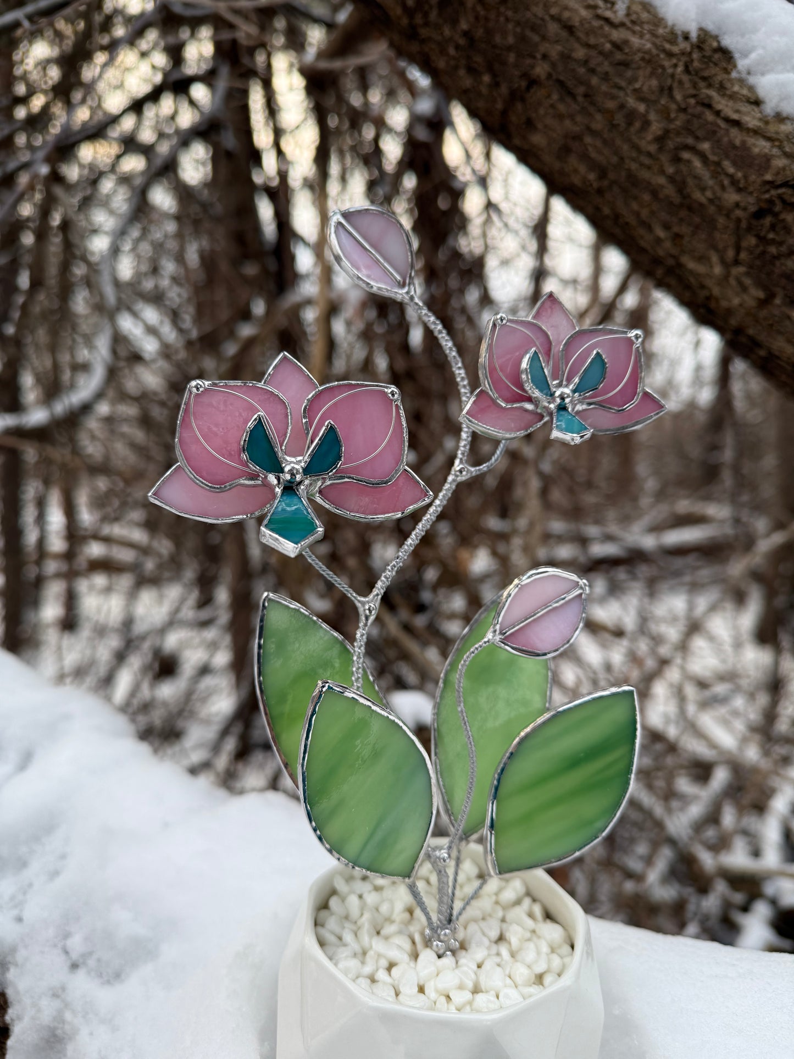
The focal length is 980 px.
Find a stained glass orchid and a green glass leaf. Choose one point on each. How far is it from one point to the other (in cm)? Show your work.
Stained glass orchid: at (289, 454), depth ≈ 30.2 cm
Green glass leaf: at (486, 713), depth ≈ 34.6 cm
Difference in the image plane ≈ 10.9 cm
Depth difference = 34.6 - 30.2 = 4.4 cm
Total distance = sqrt(difference in the image plane^2 + depth difference^2) = sqrt(10.9^2 + 4.4^2) = 11.8 cm
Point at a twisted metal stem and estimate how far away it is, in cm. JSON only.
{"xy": [372, 609], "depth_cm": 32.3}
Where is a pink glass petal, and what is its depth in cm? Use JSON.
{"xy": [209, 499], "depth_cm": 30.0}
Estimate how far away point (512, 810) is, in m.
0.305
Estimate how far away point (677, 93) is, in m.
0.373
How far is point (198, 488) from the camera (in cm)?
29.9
